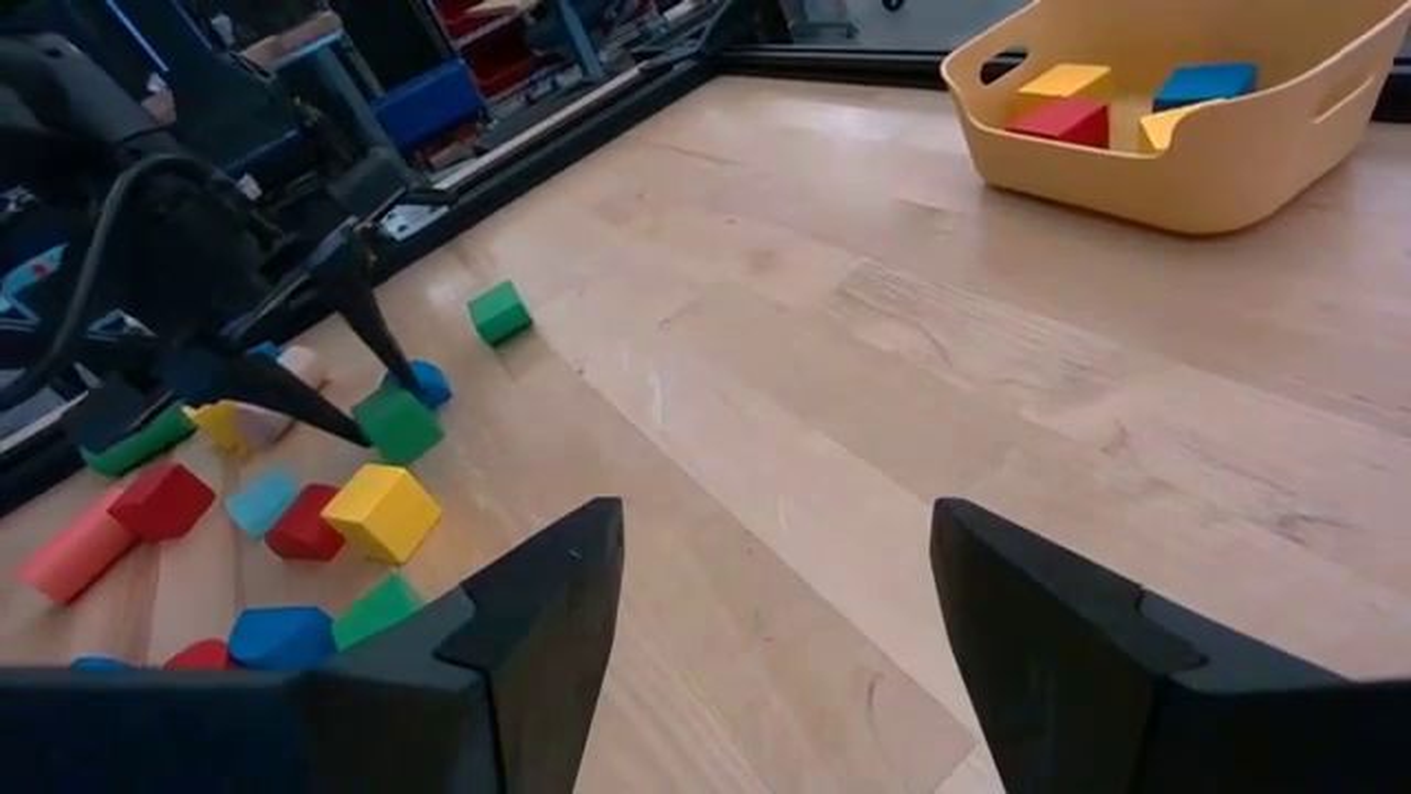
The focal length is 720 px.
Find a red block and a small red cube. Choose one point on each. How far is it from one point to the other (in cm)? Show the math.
Red block: at (159, 508), depth ≈ 38.8 cm
Small red cube: at (300, 539), depth ≈ 32.2 cm
Difference across the image ≈ 11.5 cm
Depth difference = 38.8 - 32.2 = 6.6 cm
Total distance = √(difference across the image² + depth difference²) = √(11.5² + 6.6²) = 13.3 cm
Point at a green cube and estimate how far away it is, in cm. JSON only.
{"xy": [393, 596], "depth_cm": 25.9}
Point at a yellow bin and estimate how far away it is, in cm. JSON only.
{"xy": [1262, 142], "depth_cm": 24.3}
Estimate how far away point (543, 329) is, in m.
0.421
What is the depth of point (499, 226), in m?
0.589
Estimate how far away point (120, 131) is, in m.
0.289
